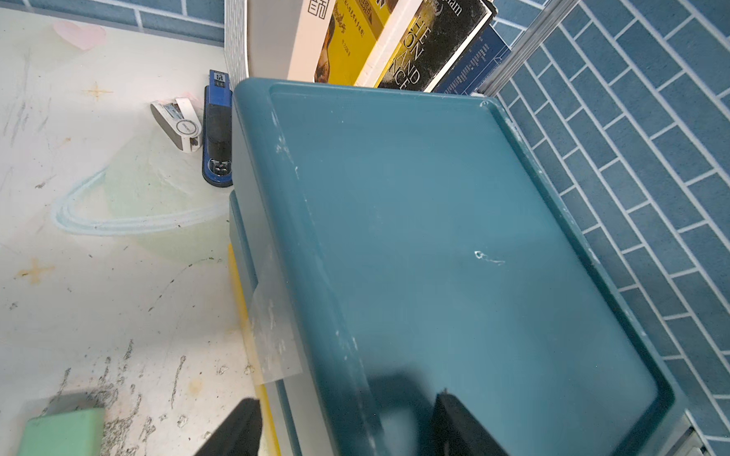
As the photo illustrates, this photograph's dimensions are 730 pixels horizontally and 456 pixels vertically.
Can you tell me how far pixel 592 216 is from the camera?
24.56 inches

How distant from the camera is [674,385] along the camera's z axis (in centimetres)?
15.0

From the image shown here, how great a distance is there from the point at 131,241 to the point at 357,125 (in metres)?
0.28

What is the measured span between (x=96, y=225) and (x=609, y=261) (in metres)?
0.85

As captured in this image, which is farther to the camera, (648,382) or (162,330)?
(162,330)

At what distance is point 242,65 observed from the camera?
1.113ft

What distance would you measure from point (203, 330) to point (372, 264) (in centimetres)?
24.2

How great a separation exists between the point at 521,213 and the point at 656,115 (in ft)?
1.91

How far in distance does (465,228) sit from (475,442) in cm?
9.3

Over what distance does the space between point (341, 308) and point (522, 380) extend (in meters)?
0.08

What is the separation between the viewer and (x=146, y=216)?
0.947ft

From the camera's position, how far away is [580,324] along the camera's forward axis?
149 millimetres

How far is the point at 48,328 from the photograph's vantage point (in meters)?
0.22

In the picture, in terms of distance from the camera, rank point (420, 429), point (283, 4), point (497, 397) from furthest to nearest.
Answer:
point (283, 4) > point (497, 397) > point (420, 429)

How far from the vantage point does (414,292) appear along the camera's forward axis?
4.45 inches

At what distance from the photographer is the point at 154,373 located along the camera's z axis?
0.775ft

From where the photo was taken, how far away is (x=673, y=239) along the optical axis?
528 mm

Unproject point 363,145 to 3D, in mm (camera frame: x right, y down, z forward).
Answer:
(-1, -38, 138)

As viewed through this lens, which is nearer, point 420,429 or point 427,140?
point 420,429

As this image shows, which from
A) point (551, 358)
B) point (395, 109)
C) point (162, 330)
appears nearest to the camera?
point (551, 358)

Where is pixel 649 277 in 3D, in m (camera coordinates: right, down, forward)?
(0.538, 0.089, 0.558)

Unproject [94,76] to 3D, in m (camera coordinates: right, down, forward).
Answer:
(-0.340, -0.179, 0.334)

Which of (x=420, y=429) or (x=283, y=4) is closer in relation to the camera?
(x=420, y=429)
